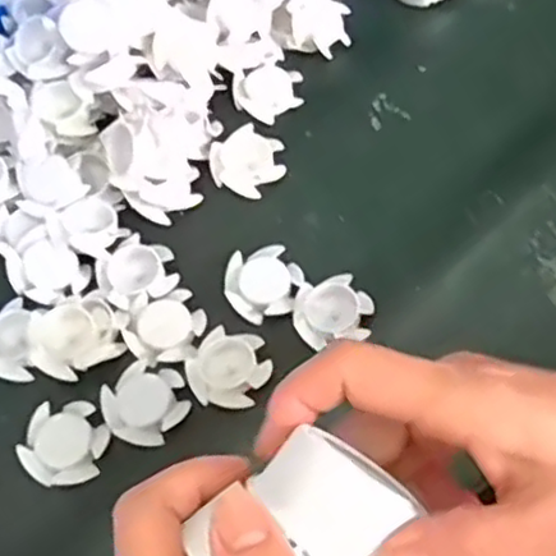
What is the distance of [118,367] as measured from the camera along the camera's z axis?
407 millimetres

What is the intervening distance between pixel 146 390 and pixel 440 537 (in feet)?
0.694

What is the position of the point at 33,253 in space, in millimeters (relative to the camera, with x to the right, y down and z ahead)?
(-127, -12, 426)

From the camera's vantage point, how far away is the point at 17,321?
1.381 ft

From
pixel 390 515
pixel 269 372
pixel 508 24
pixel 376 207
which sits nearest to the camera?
pixel 390 515

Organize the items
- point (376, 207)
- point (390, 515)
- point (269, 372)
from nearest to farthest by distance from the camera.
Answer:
point (390, 515)
point (269, 372)
point (376, 207)

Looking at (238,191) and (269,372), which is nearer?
(269,372)

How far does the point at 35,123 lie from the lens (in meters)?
0.438

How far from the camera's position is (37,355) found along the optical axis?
0.395 m

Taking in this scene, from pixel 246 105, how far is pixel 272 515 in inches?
11.92

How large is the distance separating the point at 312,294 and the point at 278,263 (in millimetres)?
26

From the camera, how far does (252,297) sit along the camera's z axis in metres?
0.413

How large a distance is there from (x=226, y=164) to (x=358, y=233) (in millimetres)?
84

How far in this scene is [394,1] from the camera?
0.502 metres

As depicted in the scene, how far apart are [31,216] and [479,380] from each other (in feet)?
0.935

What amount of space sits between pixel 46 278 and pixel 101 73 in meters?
0.113

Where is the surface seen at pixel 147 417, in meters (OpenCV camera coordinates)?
(-0.063, 0.068, 0.389)

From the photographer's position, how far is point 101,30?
17.06 inches

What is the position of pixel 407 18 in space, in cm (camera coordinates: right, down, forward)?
(8.2, -16.4, 50.1)

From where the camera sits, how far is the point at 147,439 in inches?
15.26

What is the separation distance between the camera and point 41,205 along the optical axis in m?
0.435

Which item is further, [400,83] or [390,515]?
[400,83]
